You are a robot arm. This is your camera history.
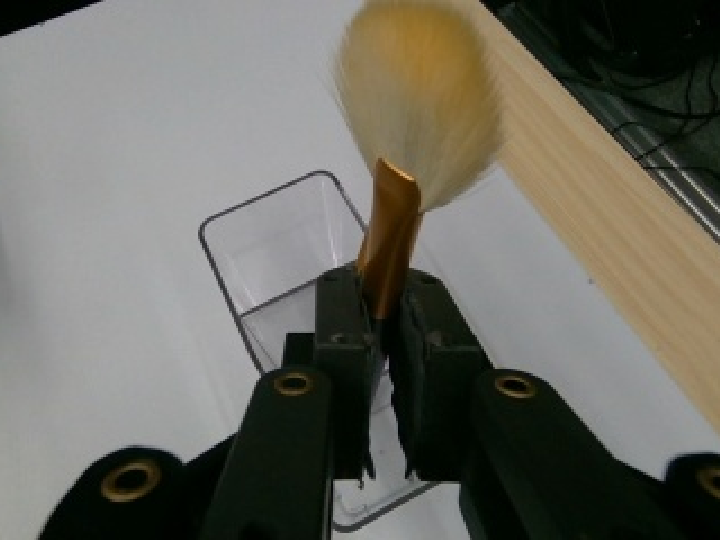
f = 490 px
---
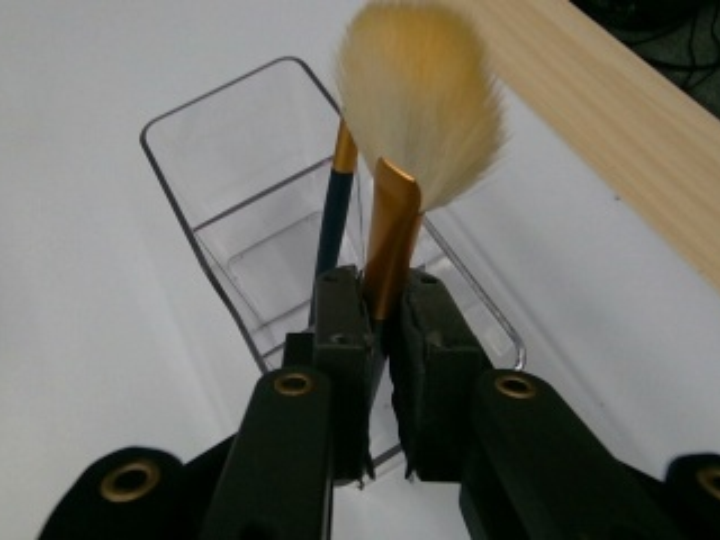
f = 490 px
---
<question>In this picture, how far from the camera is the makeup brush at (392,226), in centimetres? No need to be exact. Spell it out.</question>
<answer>eight centimetres</answer>
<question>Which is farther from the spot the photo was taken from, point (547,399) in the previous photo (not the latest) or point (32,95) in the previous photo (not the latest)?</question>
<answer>point (32,95) in the previous photo (not the latest)</answer>
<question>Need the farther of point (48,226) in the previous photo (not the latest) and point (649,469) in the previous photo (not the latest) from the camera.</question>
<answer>point (48,226) in the previous photo (not the latest)</answer>
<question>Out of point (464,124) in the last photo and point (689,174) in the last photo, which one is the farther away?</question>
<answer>point (689,174) in the last photo</answer>
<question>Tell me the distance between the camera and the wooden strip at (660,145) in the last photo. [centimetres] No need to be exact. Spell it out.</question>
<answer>thirty-one centimetres</answer>
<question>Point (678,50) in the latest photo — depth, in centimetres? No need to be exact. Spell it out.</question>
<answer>one hundred thirty-nine centimetres</answer>
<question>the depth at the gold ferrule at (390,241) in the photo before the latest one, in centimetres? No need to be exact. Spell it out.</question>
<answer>nine centimetres</answer>
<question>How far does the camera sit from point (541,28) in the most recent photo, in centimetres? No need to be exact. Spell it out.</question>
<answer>thirty-five centimetres</answer>
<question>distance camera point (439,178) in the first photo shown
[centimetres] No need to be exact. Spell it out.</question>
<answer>eight centimetres</answer>
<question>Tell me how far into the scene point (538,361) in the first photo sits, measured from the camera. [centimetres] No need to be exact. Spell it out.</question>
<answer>twenty-eight centimetres</answer>
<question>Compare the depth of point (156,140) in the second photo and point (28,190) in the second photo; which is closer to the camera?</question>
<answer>point (156,140) in the second photo</answer>
